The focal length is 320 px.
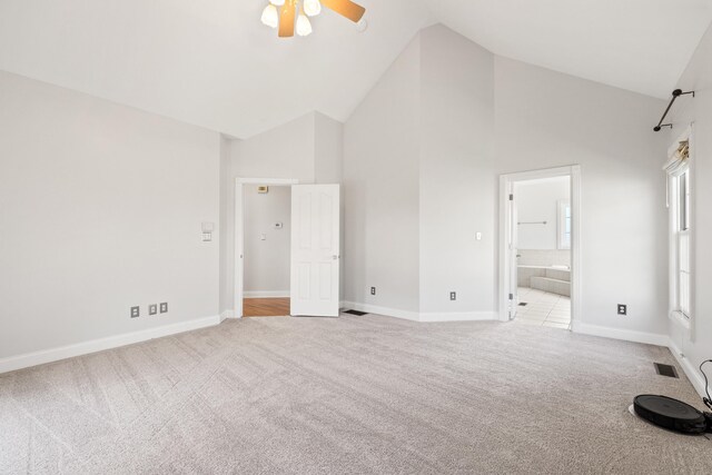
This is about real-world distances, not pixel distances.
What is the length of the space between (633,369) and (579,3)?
124 inches

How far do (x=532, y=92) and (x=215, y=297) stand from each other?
5014 millimetres

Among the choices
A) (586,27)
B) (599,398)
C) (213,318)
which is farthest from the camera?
(213,318)

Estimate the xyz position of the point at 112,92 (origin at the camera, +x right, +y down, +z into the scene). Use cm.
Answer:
(-250, -149, 330)

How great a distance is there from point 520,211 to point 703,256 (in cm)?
673

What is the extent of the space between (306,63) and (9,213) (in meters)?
3.33

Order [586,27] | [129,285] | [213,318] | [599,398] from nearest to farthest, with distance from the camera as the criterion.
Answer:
[599,398]
[586,27]
[129,285]
[213,318]

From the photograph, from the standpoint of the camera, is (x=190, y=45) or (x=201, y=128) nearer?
(x=190, y=45)

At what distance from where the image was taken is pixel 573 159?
393 centimetres

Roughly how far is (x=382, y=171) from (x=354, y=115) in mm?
1156

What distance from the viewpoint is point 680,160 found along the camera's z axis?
281 cm

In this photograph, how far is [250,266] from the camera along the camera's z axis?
20.7 ft

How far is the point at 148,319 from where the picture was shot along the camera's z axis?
3.71 metres

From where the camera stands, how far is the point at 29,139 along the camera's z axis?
9.53ft

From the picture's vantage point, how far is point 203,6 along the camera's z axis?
2.91 m

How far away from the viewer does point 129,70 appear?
3.14 metres

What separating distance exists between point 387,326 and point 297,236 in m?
1.84

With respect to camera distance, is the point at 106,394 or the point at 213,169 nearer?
the point at 106,394

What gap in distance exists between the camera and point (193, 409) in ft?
7.10

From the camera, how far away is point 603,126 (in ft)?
12.3

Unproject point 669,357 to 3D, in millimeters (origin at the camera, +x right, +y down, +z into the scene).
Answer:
(3040, 1167, 3121)

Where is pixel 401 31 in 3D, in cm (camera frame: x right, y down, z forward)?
(61, -280, 438)

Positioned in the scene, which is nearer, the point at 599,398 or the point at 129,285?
the point at 599,398
